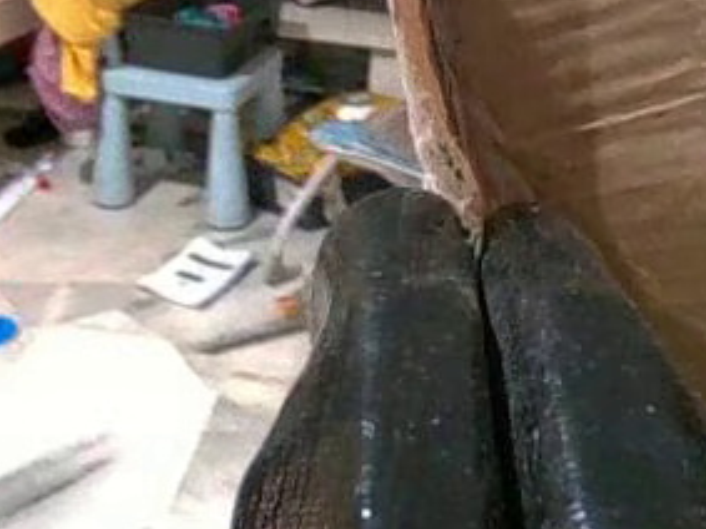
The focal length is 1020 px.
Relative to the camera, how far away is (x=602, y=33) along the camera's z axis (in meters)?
0.13

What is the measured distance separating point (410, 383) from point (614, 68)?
82mm

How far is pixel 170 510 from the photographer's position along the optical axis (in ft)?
4.30

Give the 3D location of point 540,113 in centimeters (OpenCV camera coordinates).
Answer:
(2.6, -2.1, 13.7)

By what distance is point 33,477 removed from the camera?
4.412 feet

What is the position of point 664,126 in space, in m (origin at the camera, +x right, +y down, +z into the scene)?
(0.042, -0.018, 0.133)

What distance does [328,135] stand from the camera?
1503 mm

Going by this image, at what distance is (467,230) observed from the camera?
104 mm

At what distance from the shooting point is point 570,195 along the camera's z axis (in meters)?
0.14

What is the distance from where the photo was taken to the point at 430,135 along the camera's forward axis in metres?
0.12

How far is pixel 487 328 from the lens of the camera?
0.259ft

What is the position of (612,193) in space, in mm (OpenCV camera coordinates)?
(35, -10, 135)

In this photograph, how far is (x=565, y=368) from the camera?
6.7cm

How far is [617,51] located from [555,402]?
0.08 metres
